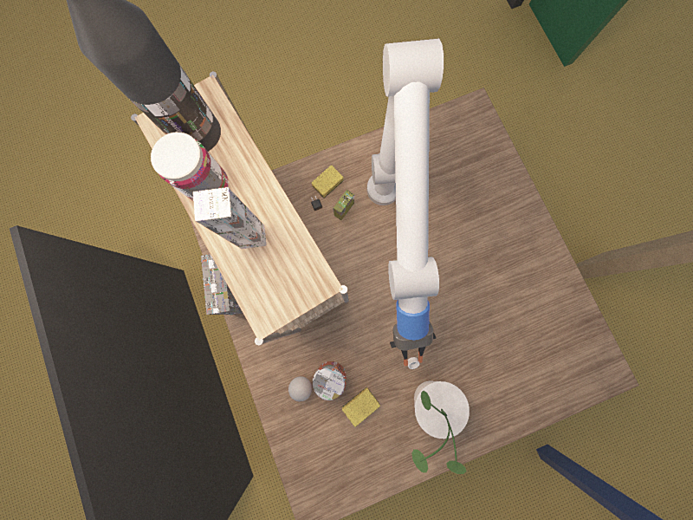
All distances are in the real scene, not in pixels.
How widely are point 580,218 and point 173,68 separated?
1975 millimetres

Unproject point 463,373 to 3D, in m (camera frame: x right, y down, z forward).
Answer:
(0.342, 0.332, 1.028)

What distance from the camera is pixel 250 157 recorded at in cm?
64.1

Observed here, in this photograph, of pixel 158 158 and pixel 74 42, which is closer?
pixel 158 158

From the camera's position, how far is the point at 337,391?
916 mm

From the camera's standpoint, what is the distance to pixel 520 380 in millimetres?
1023

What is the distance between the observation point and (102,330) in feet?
3.442

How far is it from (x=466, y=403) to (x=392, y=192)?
0.624m

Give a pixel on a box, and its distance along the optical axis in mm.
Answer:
(344, 204), 1023 mm

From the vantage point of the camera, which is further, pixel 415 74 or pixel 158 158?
pixel 415 74

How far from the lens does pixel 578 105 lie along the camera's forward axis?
1914mm

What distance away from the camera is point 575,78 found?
193.9 centimetres

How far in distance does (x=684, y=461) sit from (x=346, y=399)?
1773 mm

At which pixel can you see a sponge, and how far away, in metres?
[360,406], 0.987 metres

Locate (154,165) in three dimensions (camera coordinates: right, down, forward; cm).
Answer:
(-28.0, -13.7, 51.1)

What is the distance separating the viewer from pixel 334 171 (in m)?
1.095

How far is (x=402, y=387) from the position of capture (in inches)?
40.28

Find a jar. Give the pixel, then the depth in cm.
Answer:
[187, 165], 51.1 cm

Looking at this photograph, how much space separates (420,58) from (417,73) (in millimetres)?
21

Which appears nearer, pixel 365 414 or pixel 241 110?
pixel 365 414
